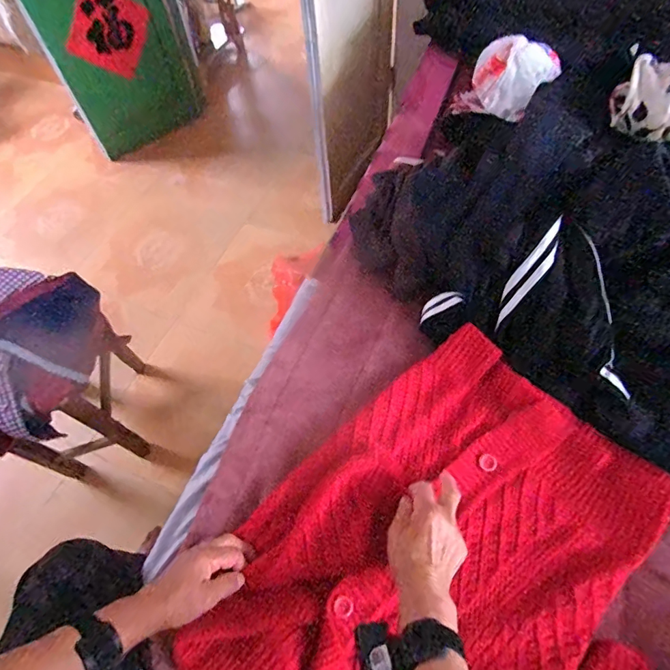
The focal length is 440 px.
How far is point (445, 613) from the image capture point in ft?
1.48

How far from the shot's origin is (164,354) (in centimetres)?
153.2

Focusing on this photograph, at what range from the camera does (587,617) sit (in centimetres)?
51.0

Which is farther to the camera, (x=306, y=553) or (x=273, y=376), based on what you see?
(x=273, y=376)

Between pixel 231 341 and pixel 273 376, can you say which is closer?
pixel 273 376

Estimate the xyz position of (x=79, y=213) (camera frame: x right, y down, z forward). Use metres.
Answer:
(-1.088, -0.516, 1.891)

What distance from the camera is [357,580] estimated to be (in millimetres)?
541

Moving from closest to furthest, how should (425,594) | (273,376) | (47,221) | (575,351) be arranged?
1. (425,594)
2. (575,351)
3. (273,376)
4. (47,221)

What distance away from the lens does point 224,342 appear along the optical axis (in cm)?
159.7

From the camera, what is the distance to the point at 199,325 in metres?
1.64

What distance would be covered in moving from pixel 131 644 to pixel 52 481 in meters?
1.02

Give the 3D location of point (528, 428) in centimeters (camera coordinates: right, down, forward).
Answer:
(27.3, 13.1, 62.6)

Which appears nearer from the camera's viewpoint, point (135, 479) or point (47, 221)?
point (135, 479)

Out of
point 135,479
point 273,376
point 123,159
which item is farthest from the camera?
point 123,159

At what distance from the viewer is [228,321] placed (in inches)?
65.27

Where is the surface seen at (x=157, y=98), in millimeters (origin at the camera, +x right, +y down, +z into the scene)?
(-860, -1144, 2149)

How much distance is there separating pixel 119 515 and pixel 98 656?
2.982 feet

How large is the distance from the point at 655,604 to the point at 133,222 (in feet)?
6.58

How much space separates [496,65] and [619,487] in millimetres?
961

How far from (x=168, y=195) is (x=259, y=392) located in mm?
1638

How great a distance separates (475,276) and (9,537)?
137.6 cm

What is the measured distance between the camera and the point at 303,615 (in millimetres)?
525

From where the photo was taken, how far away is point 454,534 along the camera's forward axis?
0.50m
